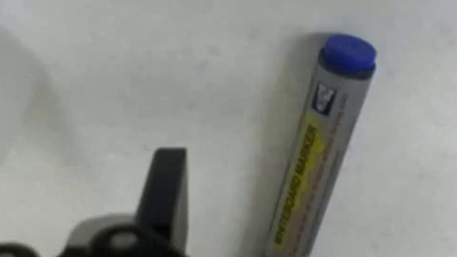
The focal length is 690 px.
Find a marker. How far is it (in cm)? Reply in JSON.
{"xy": [346, 66], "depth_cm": 21.9}
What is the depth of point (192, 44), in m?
0.234
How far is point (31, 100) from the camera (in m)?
0.243
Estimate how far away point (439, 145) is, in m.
0.255
